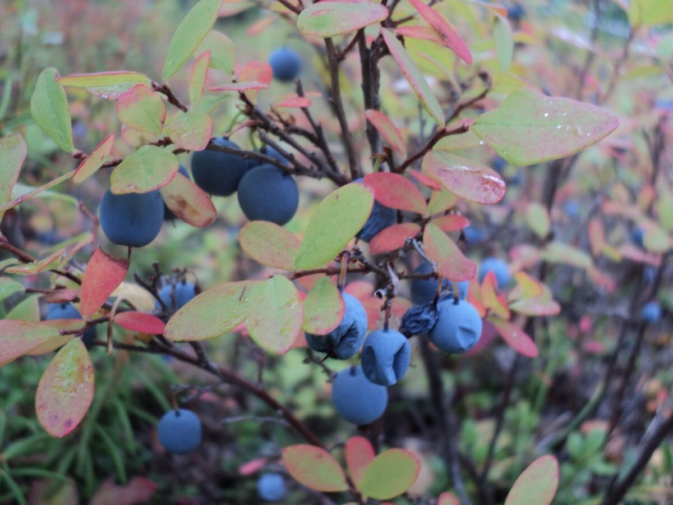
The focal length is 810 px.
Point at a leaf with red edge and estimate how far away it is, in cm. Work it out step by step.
Position in the image: (65, 390)
Edge pixels: (52, 435), (79, 339)
Apparent span = √((79 − 52)² + (435 − 339)²) = 100 px
Real span ≈ 1.5 cm
Distance = focal length × real span ÷ apparent span = 810 × 1.5 ÷ 100 = 12.2 cm
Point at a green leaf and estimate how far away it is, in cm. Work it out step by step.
Position in the image: (542, 127)
Edge pixels: (471, 129), (618, 122)
Apparent span = √((618 − 471)² + (129 − 122)²) = 147 px
Real span ≈ 2.1 cm
Distance = focal length × real span ÷ apparent span = 810 × 2.1 ÷ 147 = 11.6 cm
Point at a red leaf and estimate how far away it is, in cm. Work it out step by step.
Position in the image: (100, 280)
Edge pixels: (82, 316), (112, 257)
Apparent span = √((112 − 82)² + (316 − 257)²) = 66 px
Real span ≈ 1.1 cm
Distance = focal length × real span ÷ apparent span = 810 × 1.1 ÷ 66 = 13.5 cm
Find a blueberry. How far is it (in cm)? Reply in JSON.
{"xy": [343, 333], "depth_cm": 12.6}
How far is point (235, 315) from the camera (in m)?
0.115
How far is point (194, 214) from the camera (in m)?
0.136
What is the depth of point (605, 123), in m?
0.113
